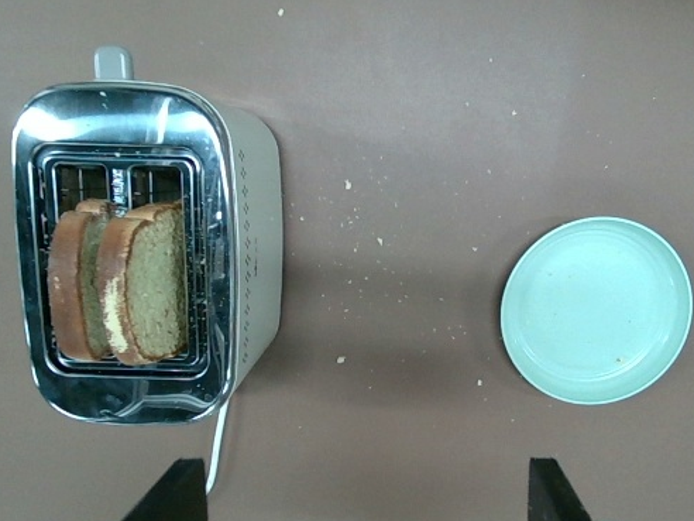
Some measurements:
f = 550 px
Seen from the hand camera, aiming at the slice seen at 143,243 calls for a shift up.
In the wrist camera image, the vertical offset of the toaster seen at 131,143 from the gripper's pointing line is 13 cm up.
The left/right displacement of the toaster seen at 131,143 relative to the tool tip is 17 cm left.
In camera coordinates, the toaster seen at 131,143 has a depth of 37 cm.
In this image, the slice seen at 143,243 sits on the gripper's left.
